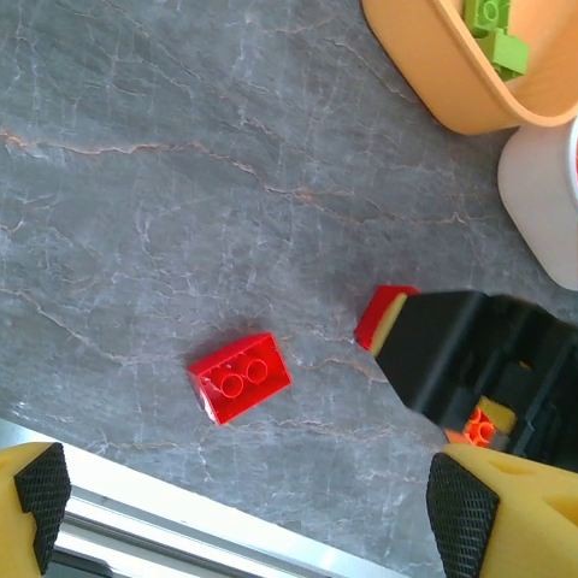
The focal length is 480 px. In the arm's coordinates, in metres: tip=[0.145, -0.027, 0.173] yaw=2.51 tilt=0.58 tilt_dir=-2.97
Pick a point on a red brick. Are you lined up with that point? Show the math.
Red brick: at (241, 378)
Going straight down, the gripper lands at: (117, 345)
Error right in the image ≈ 0.061 m
Error up in the image ≈ -0.020 m
Image right, in the arm's axes = (cos(yaw), sin(yaw)) = (cos(2.51), sin(2.51)) = (-0.807, 0.590)
Image up, in the arm's axes = (-sin(yaw), cos(yaw)) = (-0.590, -0.807)
Move = error right × image right + error up × image up = 0.061 × (-0.807, 0.590) + (-0.020) × (-0.590, -0.807) = (-0.037, 0.052) m
Target = tip + move = (0.145, -0.027) + (-0.037, 0.052) = (0.108, 0.025) m
Length of the move = √((-0.037)² + 0.052²) = 0.064 m
Lined up (within 0.02 m)? 0.064 ≥ 0.02, so no
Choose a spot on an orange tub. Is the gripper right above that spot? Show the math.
Orange tub: at (417, 60)
Going straight down, the gripper lands at: (117, 345)
Error right in the image ≈ 0.179 m
Error up in the image ≈ 0.165 m
Image right, in the arm's axes = (cos(yaw), sin(yaw)) = (cos(2.51), sin(2.51)) = (-0.807, 0.590)
Image up, in the arm's axes = (-sin(yaw), cos(yaw)) = (-0.590, -0.807)
Move = error right × image right + error up × image up = 0.179 × (-0.807, 0.590) + 0.165 × (-0.590, -0.807) = (-0.242, -0.028) m
Target = tip + move = (0.145, -0.027) + (-0.242, -0.028) = (-0.097, -0.055) m
Length of the move = √((-0.242)² + (-0.028)²) = 0.244 m
Lined up (within 0.02 m)? 0.244 ≥ 0.02, so no
